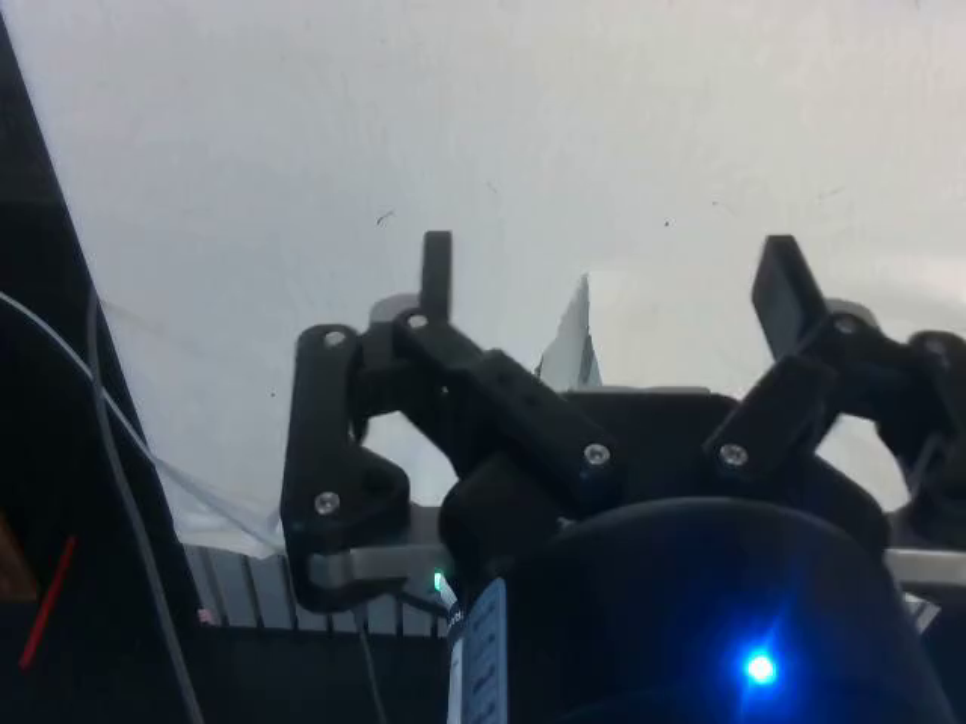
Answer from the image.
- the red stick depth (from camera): 1059 mm
